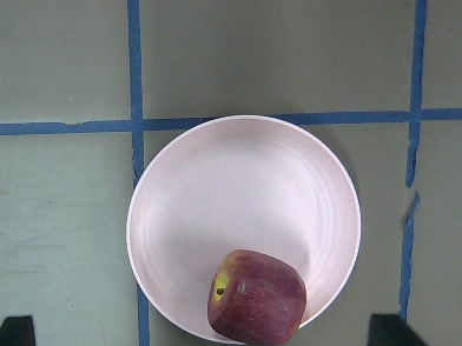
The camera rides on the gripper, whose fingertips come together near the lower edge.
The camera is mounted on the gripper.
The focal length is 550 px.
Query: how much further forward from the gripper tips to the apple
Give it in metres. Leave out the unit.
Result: 0.245
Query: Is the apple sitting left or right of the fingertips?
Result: right
